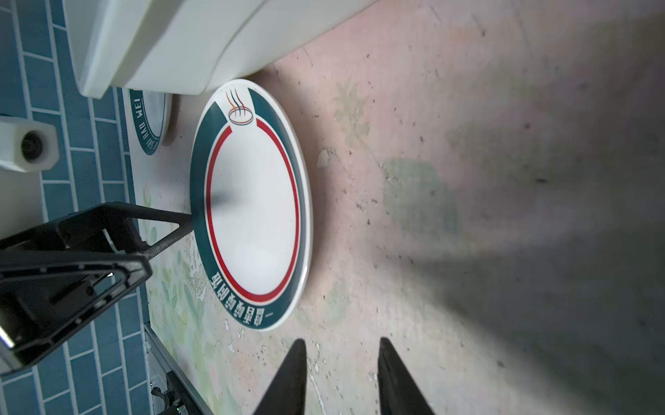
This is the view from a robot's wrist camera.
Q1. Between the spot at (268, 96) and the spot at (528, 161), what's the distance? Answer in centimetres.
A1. Roughly 13.0 cm in a straight line.

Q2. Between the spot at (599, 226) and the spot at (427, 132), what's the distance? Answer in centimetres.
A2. Roughly 6.6 cm in a straight line.

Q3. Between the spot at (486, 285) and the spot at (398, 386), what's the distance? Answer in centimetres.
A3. Roughly 5.6 cm in a straight line.

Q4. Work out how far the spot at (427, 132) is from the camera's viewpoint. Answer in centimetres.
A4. Estimated at 10.6 cm.

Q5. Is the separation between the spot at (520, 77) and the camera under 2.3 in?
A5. no

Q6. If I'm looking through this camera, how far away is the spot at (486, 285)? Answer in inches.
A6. 3.8 in from the camera.

